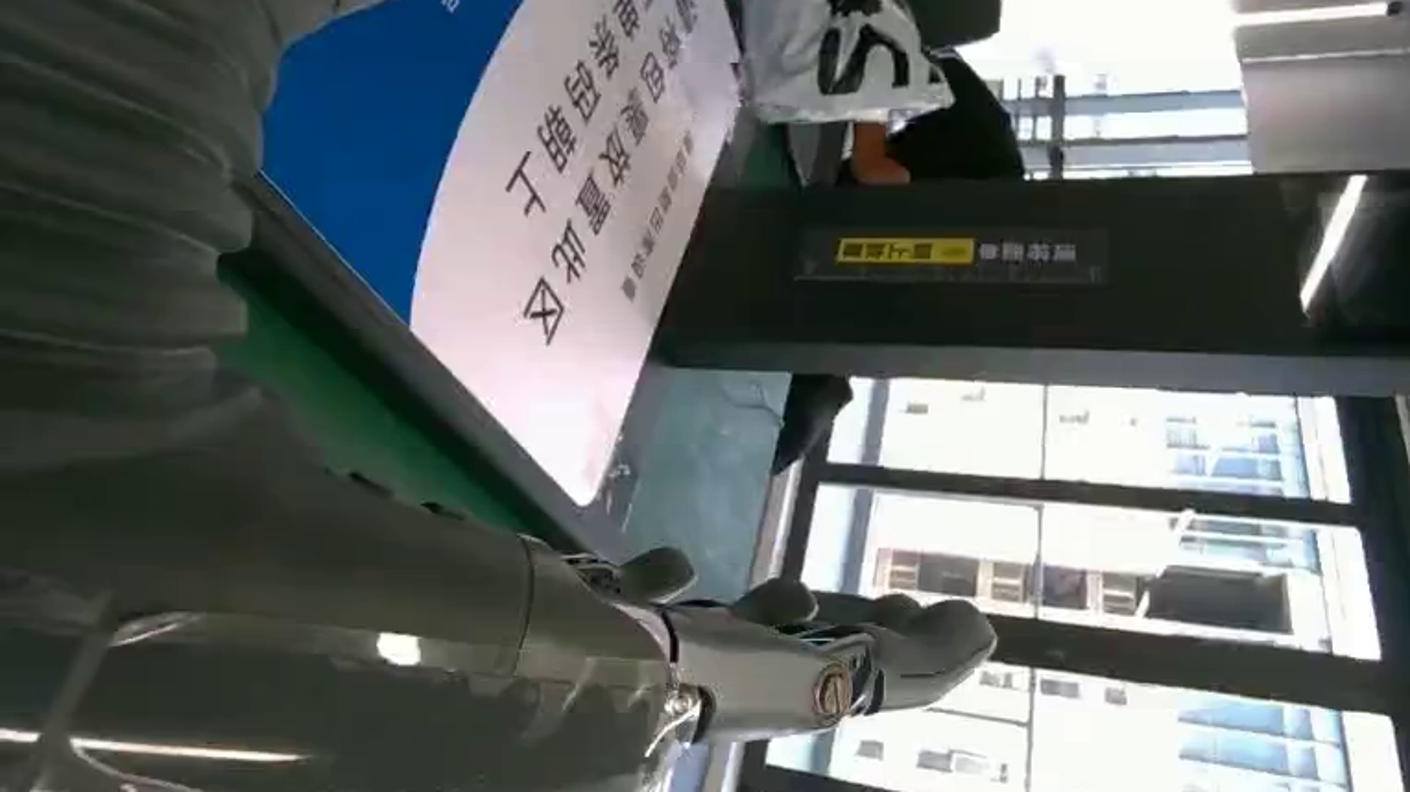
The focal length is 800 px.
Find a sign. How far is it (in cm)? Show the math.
Pixel: (1008, 253)
Edge pixels: (803, 255), (1106, 255)
Size in the image = 1106 - 803 = 303 px
Actual size: about 17.8 cm
Distance from the camera = focal length * actual size / size in the image = 800 * 17.8 / 303 = 47.0 cm
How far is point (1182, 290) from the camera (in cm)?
42.9
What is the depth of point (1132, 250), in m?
0.448
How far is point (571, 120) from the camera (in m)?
0.374
